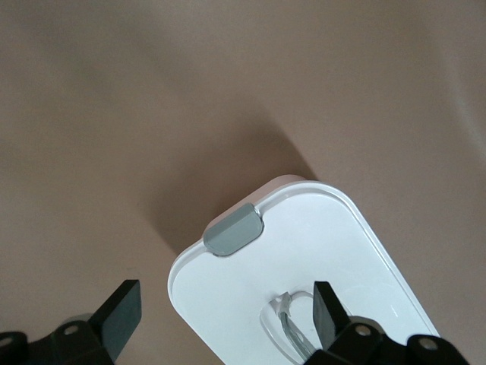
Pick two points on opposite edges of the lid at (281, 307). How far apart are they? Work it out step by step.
Real span: about 23.1 cm
Endpoints: (213, 350), (381, 245)
Span in pixels = sqrt((381 - 213)^2 + (350 - 245)^2) = 198 px
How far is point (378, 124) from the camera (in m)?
0.424
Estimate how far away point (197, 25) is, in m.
0.389
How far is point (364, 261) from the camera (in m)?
0.315
